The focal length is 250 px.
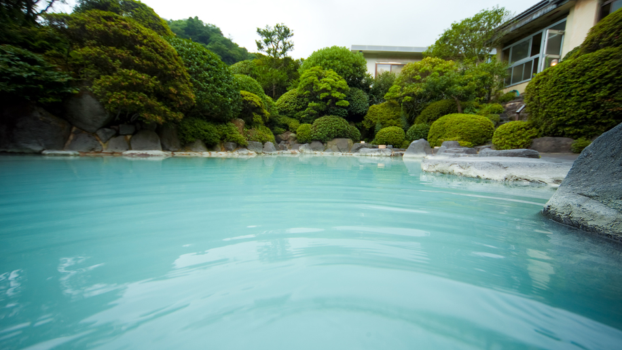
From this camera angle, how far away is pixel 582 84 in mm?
5949

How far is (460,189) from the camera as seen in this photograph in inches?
121

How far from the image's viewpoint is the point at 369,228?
1.62 meters

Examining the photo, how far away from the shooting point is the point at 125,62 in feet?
22.6

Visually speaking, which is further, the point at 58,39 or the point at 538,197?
the point at 58,39

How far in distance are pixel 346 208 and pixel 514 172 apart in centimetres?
316

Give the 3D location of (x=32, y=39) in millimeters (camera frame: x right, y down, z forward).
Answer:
(-7400, -3601, 6499)

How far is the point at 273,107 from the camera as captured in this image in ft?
43.7

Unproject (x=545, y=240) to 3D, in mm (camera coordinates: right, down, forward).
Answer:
(1417, 399, 1504)

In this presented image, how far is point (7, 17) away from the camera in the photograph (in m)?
6.26

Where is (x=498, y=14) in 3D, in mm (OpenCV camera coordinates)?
(10037, -8605, 13358)

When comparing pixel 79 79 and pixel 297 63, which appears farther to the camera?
pixel 297 63

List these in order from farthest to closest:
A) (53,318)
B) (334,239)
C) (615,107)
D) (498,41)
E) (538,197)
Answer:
(498,41), (615,107), (538,197), (334,239), (53,318)

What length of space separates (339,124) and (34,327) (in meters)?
13.1

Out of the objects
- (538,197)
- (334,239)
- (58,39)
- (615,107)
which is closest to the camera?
(334,239)

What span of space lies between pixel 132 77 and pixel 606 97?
1177cm

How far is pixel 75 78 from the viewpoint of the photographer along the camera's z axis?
6.87 metres

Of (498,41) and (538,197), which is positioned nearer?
(538,197)

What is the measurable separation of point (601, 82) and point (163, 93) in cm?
1142

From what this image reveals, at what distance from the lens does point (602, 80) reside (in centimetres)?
569

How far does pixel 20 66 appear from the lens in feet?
18.9

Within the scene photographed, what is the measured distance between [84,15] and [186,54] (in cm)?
263

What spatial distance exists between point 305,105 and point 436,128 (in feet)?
23.2
